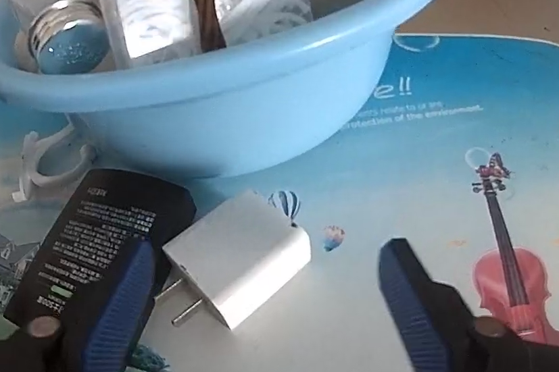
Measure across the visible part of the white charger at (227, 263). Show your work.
True span ≈ 4.1 cm
Endpoints: (193, 223), (262, 304)
Span in the image = √((262 - 193)² + (304 - 223)²) = 106 px
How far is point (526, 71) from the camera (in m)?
0.233
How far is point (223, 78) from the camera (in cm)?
11.0
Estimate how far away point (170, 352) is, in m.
0.143
